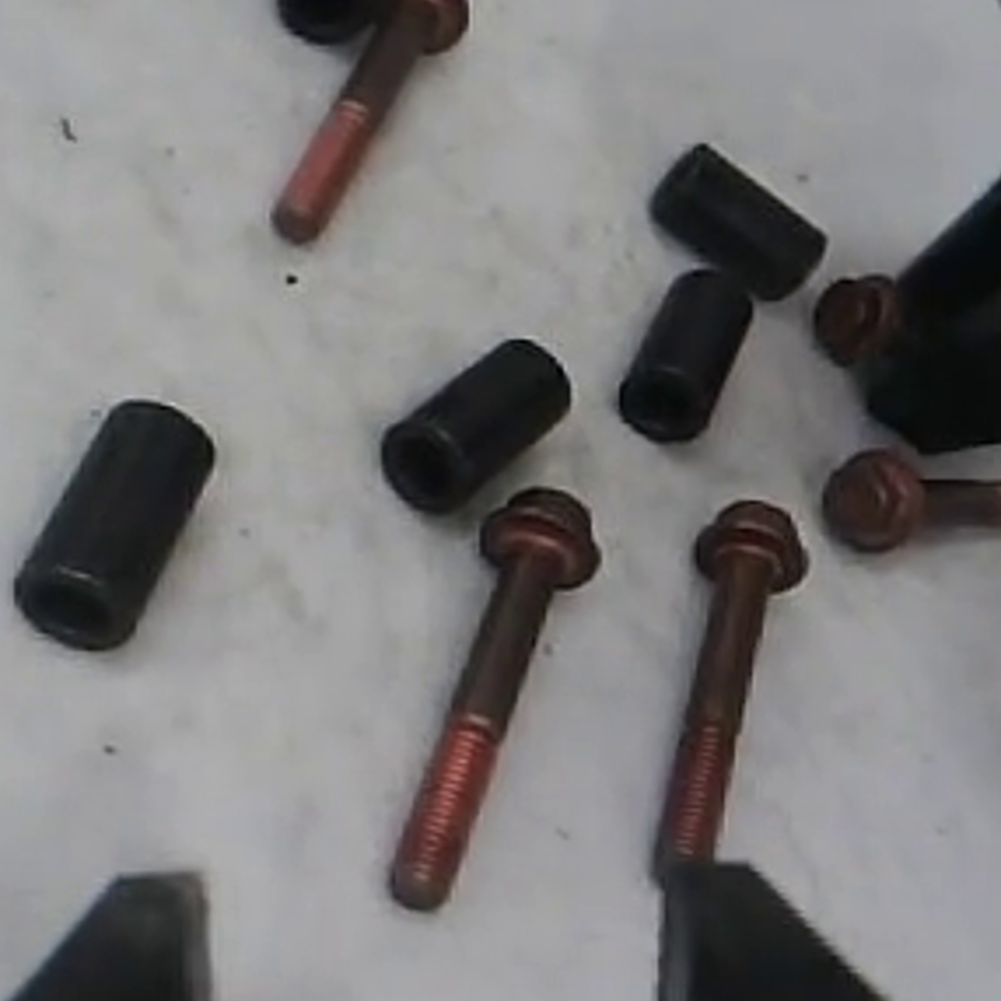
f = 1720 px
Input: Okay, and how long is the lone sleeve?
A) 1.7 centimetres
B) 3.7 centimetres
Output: B) 3.7 centimetres
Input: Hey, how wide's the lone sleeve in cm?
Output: 1.6 centimetres
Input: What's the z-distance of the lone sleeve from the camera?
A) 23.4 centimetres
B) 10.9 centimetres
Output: A) 23.4 centimetres
